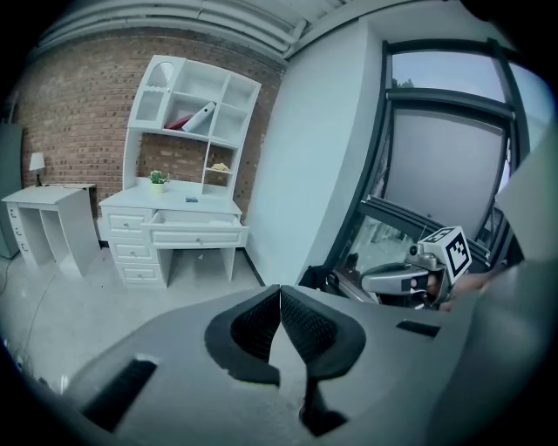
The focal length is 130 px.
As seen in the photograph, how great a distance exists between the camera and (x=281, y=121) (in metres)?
1.161

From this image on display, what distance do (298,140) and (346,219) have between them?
690 mm

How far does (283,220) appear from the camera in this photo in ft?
3.395

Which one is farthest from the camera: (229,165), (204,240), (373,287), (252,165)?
(252,165)

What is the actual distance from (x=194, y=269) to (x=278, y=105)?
2042 millimetres

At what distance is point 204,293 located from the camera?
3.352ft

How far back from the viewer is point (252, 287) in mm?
1266

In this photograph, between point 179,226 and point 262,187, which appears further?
point 262,187

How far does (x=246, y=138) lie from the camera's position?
135.5cm

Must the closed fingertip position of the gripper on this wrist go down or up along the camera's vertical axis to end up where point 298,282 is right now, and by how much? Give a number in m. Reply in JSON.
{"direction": "down", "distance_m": 0.399}

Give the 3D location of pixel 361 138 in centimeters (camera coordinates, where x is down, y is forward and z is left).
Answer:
(-48.5, 63.2, -49.3)

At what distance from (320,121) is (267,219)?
92.8 cm

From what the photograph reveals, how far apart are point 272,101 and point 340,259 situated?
6.202ft

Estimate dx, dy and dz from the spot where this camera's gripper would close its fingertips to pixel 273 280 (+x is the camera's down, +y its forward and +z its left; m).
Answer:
(0.489, 1.007, 0.051)

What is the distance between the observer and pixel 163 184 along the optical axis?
886mm

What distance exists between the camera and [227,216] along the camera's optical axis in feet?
3.205

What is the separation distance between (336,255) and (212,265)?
1.299m

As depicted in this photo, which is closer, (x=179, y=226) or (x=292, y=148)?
(x=179, y=226)

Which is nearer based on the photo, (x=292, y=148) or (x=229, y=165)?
(x=292, y=148)

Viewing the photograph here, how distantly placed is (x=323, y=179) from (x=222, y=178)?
45.50 inches

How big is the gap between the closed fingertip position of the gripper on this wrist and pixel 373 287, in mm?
140

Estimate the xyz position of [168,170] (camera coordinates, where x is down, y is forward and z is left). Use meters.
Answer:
(-0.519, 1.081, 1.126)

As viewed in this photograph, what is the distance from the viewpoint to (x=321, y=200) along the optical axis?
0.739 metres

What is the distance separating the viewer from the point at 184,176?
119.0 cm

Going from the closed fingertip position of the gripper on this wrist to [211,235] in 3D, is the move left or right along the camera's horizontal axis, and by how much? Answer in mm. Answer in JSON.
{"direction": "left", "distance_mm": 392}

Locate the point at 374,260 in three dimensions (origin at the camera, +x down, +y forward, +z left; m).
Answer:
(0.304, 0.858, -0.738)

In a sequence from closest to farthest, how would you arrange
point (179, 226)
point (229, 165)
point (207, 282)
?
point (179, 226) → point (207, 282) → point (229, 165)
